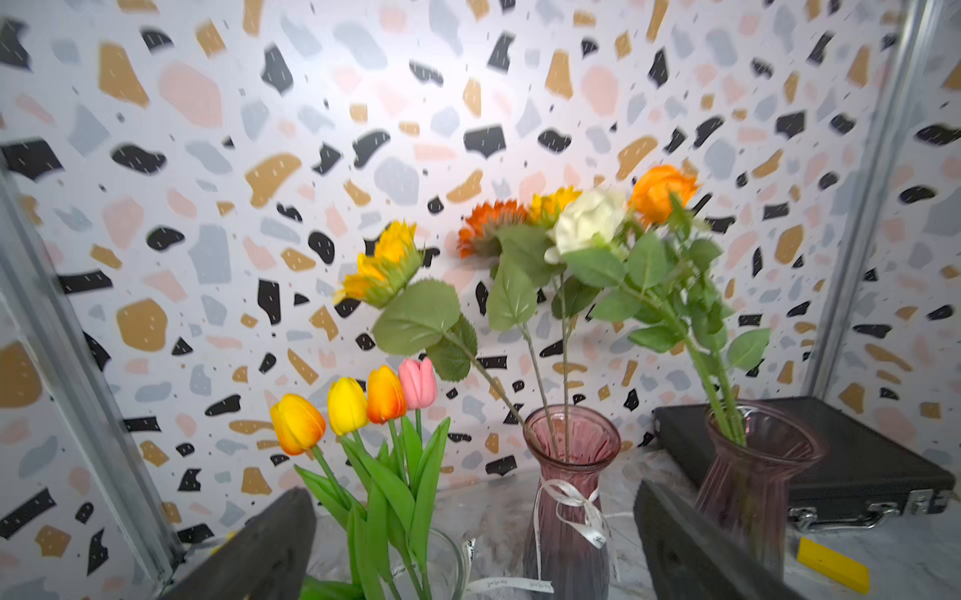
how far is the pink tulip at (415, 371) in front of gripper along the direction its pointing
6.9 inches.
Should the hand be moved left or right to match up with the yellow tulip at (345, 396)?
Left.
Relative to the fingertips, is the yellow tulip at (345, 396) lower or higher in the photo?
Higher.
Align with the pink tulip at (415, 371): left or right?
Left.
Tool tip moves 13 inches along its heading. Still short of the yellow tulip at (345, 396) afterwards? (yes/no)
No.
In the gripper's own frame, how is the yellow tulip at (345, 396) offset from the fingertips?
Left: 4.1 inches, then down: 3.7 inches, then forward: 6.0 inches.
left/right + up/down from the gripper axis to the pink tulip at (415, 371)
Left: 2.0 inches, then down: 3.4 inches.
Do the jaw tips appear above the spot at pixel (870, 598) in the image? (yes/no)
Yes.
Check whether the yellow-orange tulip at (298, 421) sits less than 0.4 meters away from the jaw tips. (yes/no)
Yes.
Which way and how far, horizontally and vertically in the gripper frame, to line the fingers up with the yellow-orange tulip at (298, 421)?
Left: 5.2 inches, then down: 3.8 inches.
